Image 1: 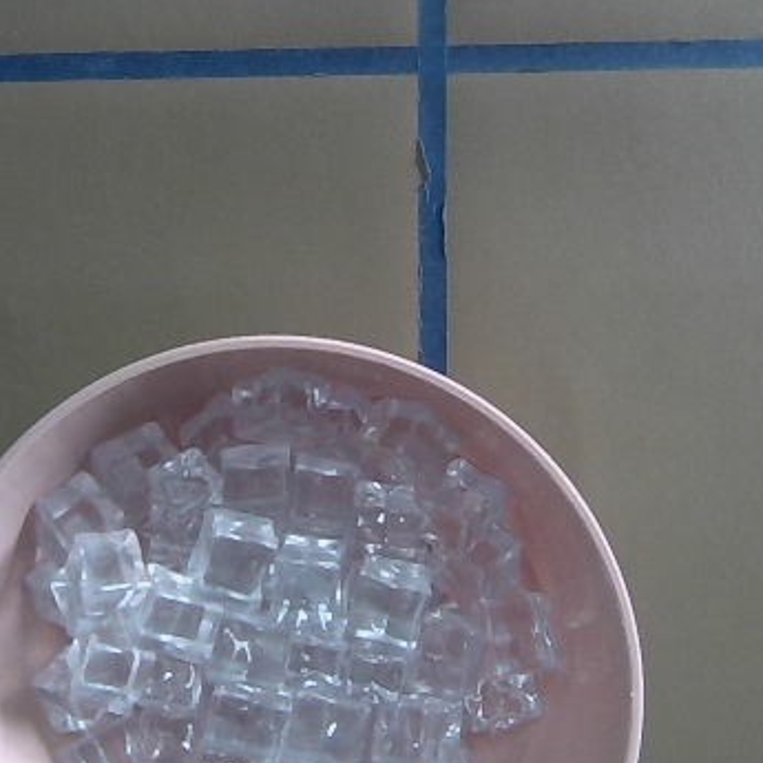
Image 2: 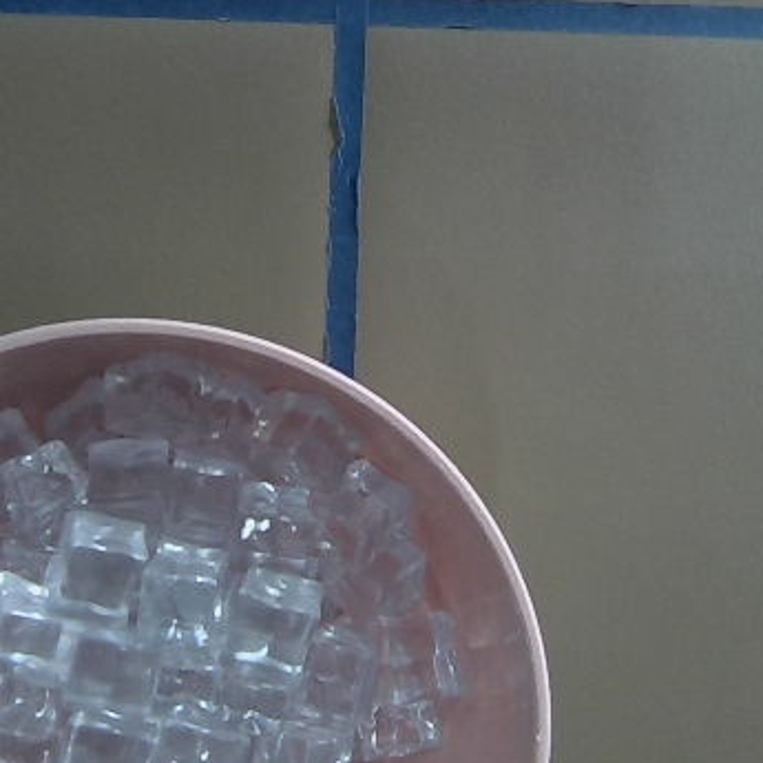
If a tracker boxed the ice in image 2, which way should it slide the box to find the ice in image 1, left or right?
right
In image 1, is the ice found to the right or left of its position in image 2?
right
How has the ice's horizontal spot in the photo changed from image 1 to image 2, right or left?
left
